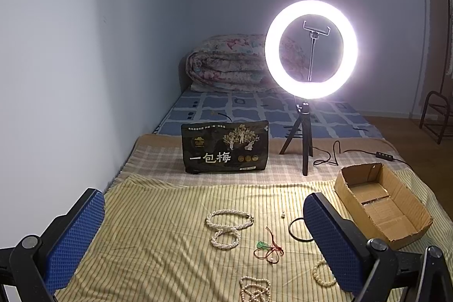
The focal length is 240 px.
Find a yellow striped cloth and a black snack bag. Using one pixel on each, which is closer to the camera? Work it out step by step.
Yellow striped cloth: at (163, 267), depth ≈ 38.9 cm
Black snack bag: at (225, 146), depth ≈ 64.9 cm
Depths: 38.9 < 64.9
Closer to the camera: yellow striped cloth
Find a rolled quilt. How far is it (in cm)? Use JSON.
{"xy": [229, 63], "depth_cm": 135.0}
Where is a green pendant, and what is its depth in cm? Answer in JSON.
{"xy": [265, 246], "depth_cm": 42.2}
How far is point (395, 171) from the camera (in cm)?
57.1
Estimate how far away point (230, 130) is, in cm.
63.6
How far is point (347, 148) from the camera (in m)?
0.747
